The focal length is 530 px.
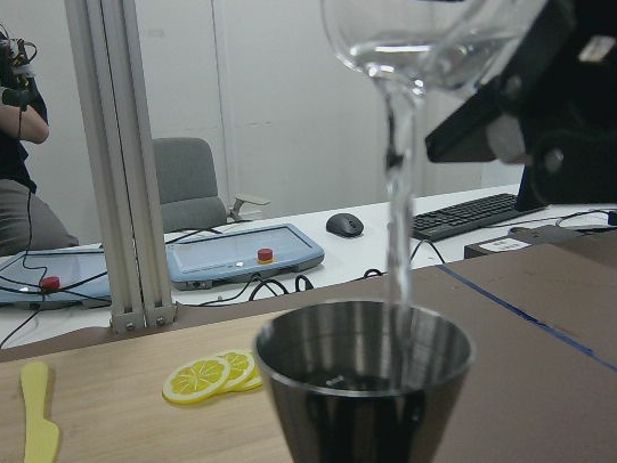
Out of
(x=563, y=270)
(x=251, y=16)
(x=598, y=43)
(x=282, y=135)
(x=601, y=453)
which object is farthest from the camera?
(x=282, y=135)

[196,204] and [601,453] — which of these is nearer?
[601,453]

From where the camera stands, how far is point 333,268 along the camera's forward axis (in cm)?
103.9

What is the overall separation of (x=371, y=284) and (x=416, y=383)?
569 mm

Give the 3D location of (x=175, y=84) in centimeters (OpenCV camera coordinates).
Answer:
(-59.4, -65.3, 238.7)

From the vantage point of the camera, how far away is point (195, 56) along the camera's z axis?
7.827ft

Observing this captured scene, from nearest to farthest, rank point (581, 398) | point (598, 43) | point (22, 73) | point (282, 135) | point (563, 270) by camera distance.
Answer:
point (598, 43), point (581, 398), point (563, 270), point (22, 73), point (282, 135)

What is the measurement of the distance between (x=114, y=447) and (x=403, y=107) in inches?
14.11

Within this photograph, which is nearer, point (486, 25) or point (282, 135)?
point (486, 25)

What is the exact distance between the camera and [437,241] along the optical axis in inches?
46.18

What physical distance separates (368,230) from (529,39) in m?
1.16

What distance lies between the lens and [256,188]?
2674mm

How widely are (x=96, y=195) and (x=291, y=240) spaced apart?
24.23 inches

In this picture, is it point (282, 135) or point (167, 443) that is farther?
point (282, 135)

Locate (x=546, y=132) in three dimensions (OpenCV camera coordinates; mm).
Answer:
(52, -21, 114)

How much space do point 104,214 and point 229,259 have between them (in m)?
0.49

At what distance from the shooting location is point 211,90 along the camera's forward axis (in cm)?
245.4

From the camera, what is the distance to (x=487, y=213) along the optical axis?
4.254 feet

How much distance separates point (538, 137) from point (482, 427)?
0.36m

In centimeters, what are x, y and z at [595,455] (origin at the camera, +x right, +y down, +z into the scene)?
(21.2, 16.6, 38.4)

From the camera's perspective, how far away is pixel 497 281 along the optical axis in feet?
2.28

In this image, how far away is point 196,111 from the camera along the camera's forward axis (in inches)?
96.69

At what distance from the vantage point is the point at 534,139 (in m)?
0.12
